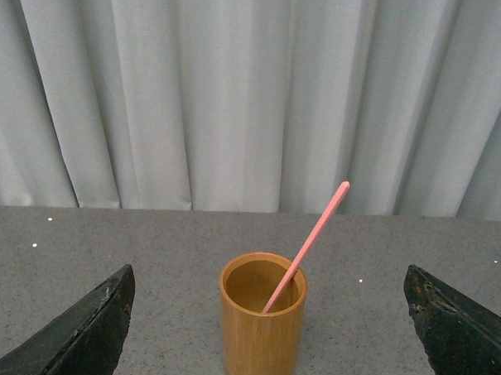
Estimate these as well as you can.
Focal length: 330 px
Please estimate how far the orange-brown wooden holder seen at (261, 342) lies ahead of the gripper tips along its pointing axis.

About 115 millimetres

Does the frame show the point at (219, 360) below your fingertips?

Yes

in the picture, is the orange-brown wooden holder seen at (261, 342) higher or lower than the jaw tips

Lower

